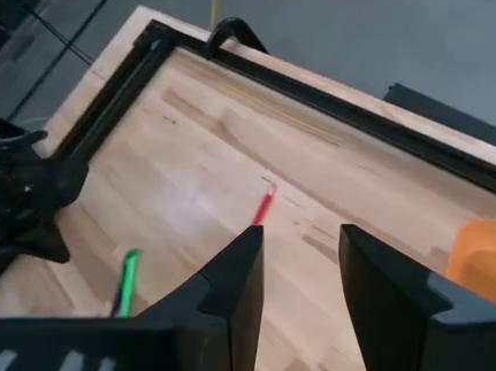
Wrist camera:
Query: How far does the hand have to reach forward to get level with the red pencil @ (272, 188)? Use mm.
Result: The red pencil @ (272, 188): 330 mm.
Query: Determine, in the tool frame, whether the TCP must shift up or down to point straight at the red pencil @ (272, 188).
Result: It's down.
